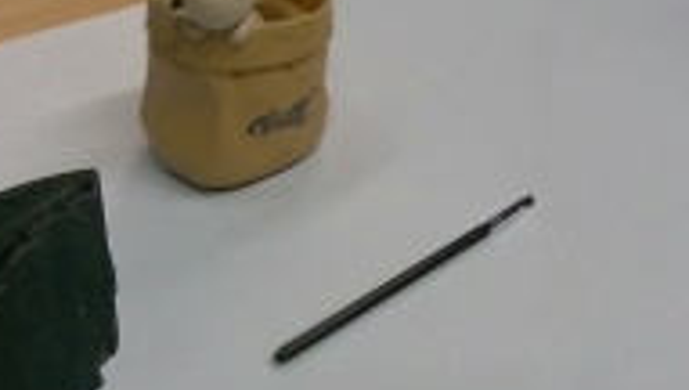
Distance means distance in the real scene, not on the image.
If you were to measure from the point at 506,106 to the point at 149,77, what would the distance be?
0.630 feet

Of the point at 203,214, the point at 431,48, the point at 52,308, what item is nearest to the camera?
the point at 52,308

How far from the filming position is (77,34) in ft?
1.487

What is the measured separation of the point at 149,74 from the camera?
346 millimetres

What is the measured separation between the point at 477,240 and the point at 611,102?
0.514 feet

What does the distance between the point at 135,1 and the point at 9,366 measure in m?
0.464

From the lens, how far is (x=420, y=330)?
300 millimetres

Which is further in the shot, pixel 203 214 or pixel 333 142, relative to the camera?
pixel 333 142

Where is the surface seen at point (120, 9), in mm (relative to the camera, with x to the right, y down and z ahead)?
(-137, -116, 498)

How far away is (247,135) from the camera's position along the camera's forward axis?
0.338m

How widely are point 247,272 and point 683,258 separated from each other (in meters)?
0.193

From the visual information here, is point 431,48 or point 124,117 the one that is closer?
point 124,117

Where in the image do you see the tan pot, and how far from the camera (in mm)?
(239, 84), 324 mm

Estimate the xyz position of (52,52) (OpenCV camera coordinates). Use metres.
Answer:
(-0.155, -0.077, 0.435)

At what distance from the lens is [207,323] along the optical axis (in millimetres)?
296

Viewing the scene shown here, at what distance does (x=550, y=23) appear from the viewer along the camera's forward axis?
0.513m

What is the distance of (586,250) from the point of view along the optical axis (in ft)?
1.119

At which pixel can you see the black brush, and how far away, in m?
[405,279], 0.315 m

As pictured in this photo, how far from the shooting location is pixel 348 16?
497 mm
